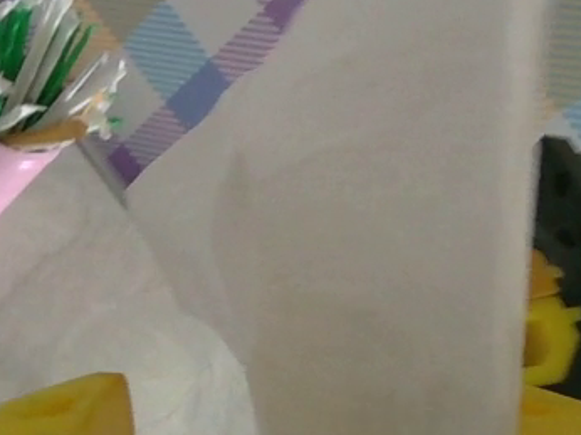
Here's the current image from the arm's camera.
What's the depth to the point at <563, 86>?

24.0 inches

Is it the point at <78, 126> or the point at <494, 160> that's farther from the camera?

the point at <78, 126>

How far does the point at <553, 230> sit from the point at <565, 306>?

1.0 inches

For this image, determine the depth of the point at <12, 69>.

20.8 inches

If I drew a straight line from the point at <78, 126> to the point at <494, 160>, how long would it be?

16.8 inches

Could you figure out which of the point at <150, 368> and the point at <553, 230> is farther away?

the point at <150, 368>

